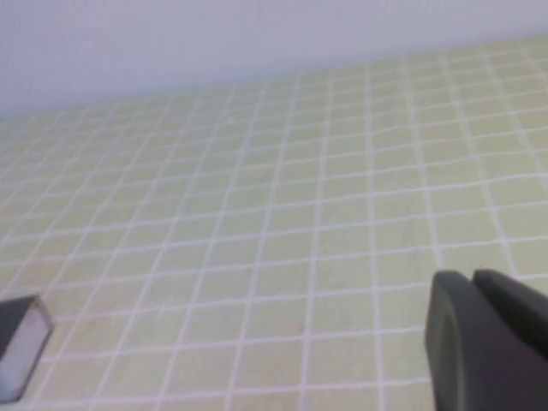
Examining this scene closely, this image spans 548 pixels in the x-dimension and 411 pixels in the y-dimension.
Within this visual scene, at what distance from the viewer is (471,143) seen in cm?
57.6

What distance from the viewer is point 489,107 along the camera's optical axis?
0.636 metres

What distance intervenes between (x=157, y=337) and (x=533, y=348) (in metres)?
0.382

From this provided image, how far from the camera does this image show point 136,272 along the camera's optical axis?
0.502 m

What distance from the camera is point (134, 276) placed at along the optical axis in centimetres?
49.8

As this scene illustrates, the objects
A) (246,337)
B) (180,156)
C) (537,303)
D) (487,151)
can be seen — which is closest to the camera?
(537,303)

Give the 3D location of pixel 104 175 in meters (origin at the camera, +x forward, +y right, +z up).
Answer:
(0.691, -0.223, 0.054)

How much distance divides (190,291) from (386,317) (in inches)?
6.84

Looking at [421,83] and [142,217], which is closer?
[142,217]

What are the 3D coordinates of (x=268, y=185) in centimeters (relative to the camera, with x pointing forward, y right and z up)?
(59.1, -0.4, 3.6)

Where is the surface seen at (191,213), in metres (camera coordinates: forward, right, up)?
(0.573, -0.089, 0.003)

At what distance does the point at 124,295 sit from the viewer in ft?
1.563

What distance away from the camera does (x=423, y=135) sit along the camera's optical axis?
2.006 feet

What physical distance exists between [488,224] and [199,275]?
10.33 inches

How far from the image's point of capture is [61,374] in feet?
1.345

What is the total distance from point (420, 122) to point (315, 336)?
1.161 ft

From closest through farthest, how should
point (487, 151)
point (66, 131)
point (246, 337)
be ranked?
point (246, 337) → point (487, 151) → point (66, 131)

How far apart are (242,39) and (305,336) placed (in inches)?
21.05

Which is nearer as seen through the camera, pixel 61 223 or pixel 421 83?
pixel 61 223

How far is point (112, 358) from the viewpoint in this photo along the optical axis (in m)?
0.415

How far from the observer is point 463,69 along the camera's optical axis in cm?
74.2

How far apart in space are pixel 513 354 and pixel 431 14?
0.778 metres

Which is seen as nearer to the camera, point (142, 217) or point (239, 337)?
point (239, 337)
